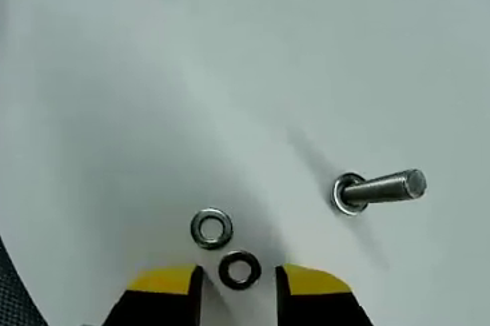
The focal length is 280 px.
Operator: How much is the width of the small metal washer at (211, 213) (cm)?
Robot: The span of the small metal washer at (211, 213) from edge to edge is 1.9 centimetres.
Operator: Along the viewing direction, how far away is the small metal washer at (211, 213) (cm)?
Robot: In this image, the depth of the small metal washer at (211, 213) is roughly 12.9 centimetres.
